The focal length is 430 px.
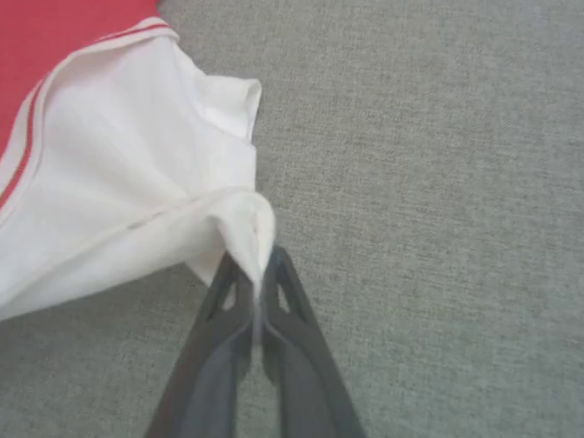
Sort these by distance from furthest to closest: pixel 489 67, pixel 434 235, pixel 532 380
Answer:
pixel 489 67 → pixel 434 235 → pixel 532 380

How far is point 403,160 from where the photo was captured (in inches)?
6.56

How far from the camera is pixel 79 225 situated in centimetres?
13.8

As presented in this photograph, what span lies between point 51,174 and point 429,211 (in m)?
0.137

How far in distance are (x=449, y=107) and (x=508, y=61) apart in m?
0.036

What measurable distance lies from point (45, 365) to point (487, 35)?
0.220m

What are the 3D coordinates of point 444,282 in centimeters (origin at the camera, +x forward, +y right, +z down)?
(14.4, 4.8, 2.0)

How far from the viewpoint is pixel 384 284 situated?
5.68 inches

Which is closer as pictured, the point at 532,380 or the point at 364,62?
the point at 532,380

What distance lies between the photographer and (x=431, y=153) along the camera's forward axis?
16.8cm

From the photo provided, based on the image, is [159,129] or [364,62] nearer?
[159,129]

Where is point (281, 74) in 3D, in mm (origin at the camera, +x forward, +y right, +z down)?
(188, -5, -63)

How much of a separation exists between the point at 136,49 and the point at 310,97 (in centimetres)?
7.7

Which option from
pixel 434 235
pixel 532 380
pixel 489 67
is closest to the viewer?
pixel 532 380

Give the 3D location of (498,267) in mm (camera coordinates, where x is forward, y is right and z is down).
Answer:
(146, 66, 15)

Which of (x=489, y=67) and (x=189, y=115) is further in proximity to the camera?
(x=489, y=67)

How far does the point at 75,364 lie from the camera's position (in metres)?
0.138

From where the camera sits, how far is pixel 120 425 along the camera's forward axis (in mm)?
130

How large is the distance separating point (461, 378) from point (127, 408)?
0.334 feet

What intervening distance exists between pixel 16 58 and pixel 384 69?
0.546 feet

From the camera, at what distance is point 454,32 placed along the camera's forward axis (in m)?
0.196

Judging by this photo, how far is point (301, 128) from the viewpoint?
17.4 cm

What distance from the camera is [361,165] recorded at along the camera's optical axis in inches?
6.53
